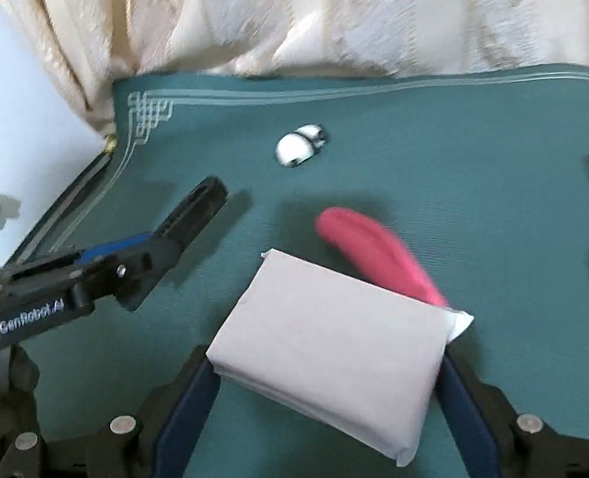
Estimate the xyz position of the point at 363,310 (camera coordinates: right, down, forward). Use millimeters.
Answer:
(23, 24, 118)

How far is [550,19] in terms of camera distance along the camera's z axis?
0.298 m

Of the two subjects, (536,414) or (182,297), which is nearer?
(536,414)

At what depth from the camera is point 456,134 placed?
307 millimetres

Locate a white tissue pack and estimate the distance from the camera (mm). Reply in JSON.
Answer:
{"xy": [332, 354], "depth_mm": 108}

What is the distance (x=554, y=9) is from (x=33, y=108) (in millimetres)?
736

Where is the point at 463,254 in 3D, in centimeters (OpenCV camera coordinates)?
(10.7, 0.9, 21.3)

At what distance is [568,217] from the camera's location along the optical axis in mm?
199

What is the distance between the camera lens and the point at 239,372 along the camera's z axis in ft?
0.340

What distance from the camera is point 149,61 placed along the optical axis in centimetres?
48.3

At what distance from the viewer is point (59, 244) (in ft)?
1.482

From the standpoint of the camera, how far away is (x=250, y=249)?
288 mm

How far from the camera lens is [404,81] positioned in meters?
0.425

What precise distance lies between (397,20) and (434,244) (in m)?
0.284

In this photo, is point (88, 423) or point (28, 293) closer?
point (28, 293)

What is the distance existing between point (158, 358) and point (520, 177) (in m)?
0.307

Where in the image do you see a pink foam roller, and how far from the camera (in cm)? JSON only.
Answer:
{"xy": [367, 241], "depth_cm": 22.2}

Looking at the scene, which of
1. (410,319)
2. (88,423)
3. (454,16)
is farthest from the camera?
(454,16)

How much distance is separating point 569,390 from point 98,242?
471 mm
